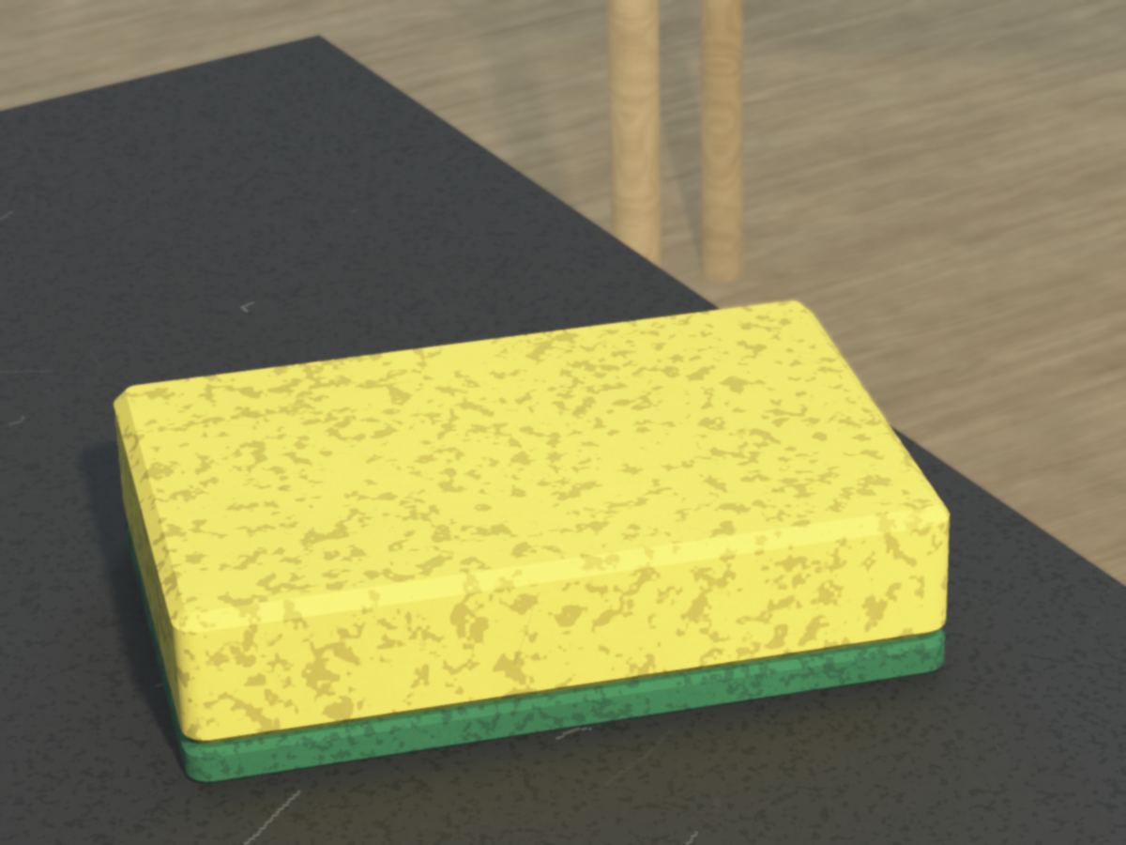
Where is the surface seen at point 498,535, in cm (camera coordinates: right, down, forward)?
(-0.9, 1.6, 48.7)

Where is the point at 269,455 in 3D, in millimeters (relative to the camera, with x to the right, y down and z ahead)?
(-44, 5, 510)

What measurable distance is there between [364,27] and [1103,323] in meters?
0.760

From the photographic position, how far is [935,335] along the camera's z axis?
2251mm

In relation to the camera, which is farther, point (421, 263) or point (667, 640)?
point (421, 263)

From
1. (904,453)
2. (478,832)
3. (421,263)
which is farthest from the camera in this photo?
(421,263)

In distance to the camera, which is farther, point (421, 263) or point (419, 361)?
point (421, 263)

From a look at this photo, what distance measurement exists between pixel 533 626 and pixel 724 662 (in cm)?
3.0

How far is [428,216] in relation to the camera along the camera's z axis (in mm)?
649

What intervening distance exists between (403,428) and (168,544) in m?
0.046

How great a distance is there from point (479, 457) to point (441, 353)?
0.035 meters

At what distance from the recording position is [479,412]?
52.0cm

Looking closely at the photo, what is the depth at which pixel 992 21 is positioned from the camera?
2.735 metres

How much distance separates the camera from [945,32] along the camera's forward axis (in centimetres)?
271.7

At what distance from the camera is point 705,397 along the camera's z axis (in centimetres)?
52.3

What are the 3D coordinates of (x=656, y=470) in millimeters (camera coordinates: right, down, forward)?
(14, 7, 503)

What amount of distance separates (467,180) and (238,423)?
155 millimetres

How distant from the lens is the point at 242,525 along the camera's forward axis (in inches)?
19.36

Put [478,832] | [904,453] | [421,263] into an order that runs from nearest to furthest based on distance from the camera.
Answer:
1. [478,832]
2. [904,453]
3. [421,263]

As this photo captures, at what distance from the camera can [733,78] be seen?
89.00 inches

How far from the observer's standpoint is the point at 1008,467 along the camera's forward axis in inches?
82.42

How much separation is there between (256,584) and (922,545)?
0.315 ft

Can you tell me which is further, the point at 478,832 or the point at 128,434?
the point at 128,434
